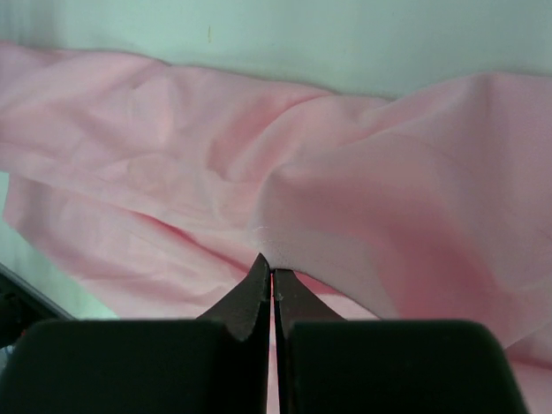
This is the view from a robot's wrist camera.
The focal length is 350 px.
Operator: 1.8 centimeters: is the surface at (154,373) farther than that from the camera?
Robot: Yep
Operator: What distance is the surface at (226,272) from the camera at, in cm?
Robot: 25.2 centimeters
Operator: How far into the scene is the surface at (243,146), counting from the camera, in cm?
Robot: 23.2 centimeters
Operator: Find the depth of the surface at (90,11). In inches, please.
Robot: 11.7 inches
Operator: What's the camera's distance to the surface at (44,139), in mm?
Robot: 356 millimeters
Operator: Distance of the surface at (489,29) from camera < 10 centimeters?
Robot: Nope
